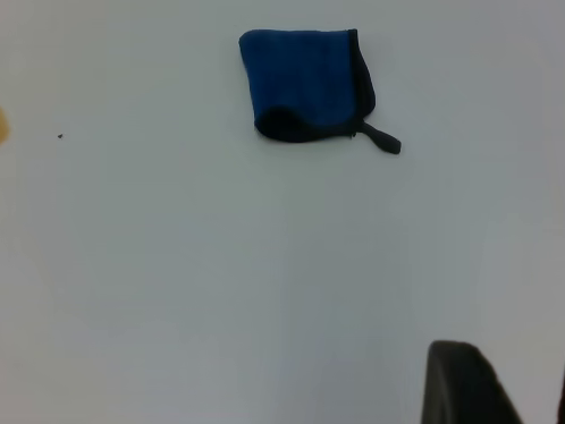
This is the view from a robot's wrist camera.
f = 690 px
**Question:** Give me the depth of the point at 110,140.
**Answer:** 58.3 cm

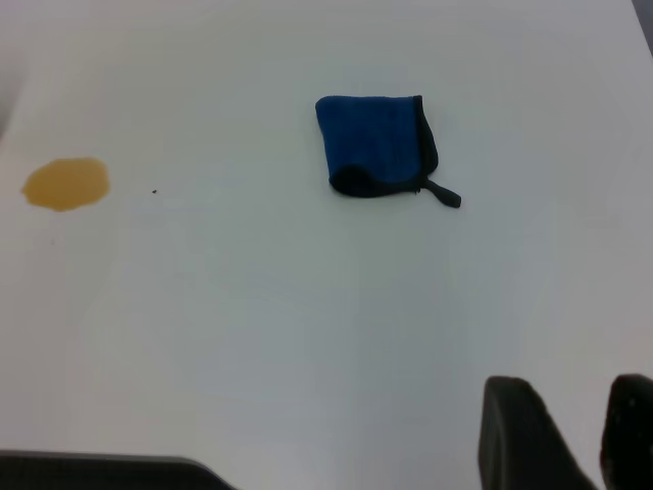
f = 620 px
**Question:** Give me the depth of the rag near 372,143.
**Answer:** 60.5 cm

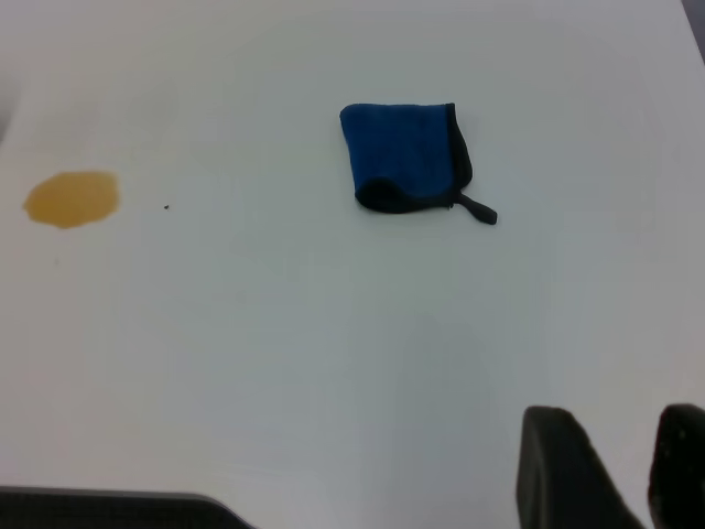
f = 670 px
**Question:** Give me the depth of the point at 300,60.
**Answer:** 69.3 cm

